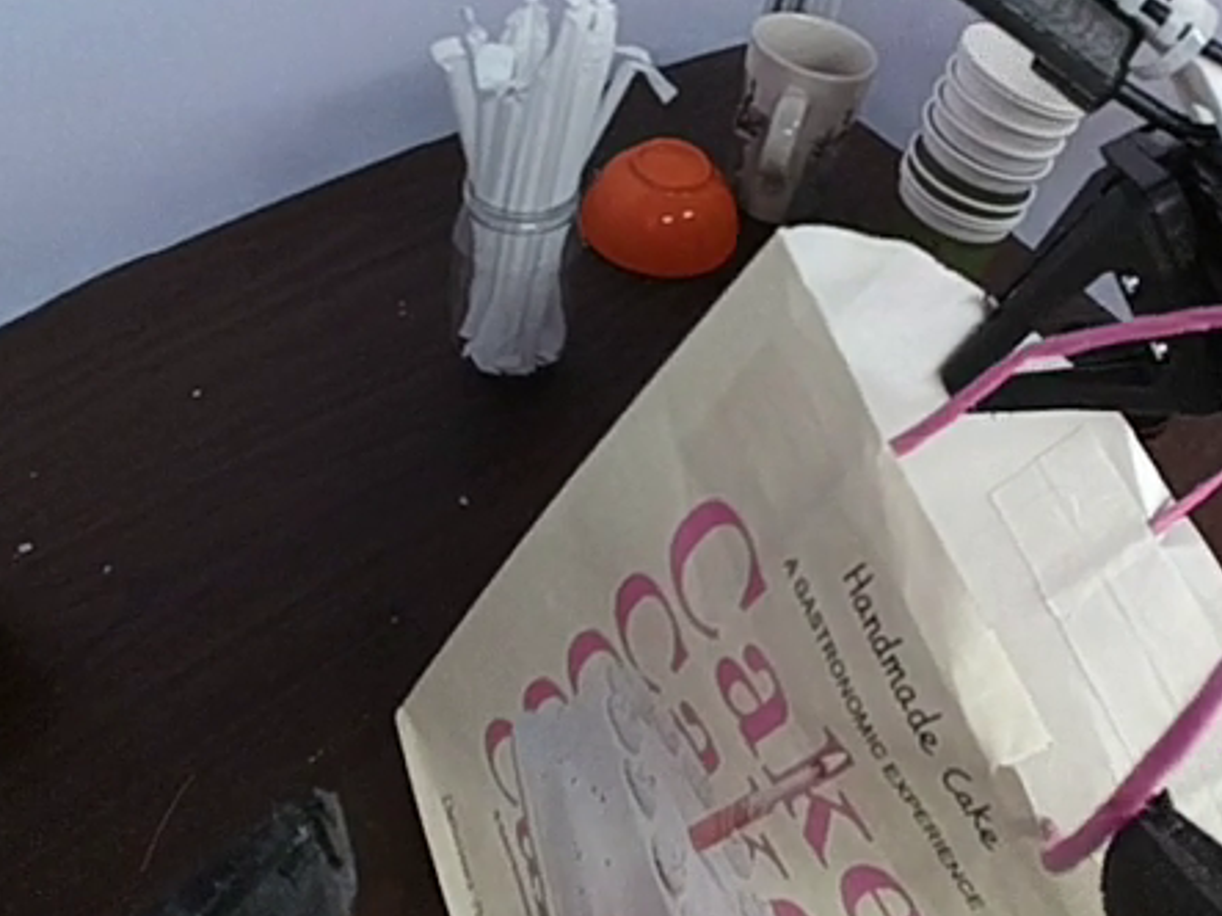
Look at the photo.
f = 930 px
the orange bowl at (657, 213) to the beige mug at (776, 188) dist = 102 mm
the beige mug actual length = 159 mm
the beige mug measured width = 73 mm
